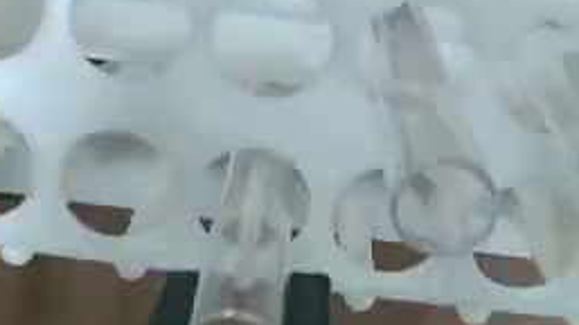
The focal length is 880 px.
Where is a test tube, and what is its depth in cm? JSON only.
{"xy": [440, 199], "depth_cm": 16.8}
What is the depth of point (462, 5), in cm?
16.5
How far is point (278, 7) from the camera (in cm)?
17.6
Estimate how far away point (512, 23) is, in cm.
16.6
